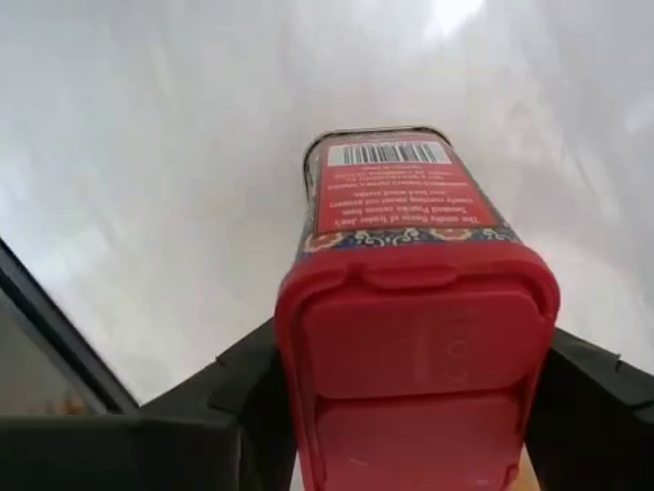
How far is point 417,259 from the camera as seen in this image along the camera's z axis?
6.7 cm

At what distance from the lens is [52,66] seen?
0.17 metres

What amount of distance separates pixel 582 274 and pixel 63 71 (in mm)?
229

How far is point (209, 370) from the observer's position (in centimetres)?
7.3

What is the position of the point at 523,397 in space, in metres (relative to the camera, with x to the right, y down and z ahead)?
(0.036, 0.027, 0.077)

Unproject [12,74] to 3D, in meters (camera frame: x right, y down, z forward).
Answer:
(-0.117, -0.064, 0.175)

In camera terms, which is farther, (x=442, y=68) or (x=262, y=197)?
(x=262, y=197)

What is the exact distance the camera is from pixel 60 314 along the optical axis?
0.687 ft

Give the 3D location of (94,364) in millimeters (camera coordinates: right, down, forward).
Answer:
(-108, 56, 215)

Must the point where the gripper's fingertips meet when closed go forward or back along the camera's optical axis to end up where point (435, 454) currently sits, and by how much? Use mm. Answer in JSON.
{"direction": "back", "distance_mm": 25}

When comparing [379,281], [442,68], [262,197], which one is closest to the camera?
[379,281]

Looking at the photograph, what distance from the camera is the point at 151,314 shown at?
20.7 centimetres

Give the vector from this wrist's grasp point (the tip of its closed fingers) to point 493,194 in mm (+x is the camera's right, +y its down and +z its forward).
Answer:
(51, -41, 73)

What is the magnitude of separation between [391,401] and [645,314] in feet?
0.60

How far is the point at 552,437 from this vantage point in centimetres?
7.6

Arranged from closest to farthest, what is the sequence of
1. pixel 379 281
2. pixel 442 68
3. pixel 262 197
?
pixel 379 281, pixel 442 68, pixel 262 197

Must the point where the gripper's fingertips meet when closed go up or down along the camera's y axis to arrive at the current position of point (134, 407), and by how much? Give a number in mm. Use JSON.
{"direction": "down", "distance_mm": 60}

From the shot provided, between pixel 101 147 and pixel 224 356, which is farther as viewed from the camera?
pixel 101 147

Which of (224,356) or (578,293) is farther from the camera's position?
(578,293)

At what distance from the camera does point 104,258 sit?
19.9 centimetres

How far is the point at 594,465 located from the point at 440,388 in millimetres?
26

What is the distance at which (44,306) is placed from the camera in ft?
0.68

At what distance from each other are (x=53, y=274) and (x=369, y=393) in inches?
7.05

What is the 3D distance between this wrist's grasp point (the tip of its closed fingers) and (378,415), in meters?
0.03

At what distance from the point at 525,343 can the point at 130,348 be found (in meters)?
0.19

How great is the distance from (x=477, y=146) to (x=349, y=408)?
13.3cm

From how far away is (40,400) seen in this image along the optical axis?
8.81 inches
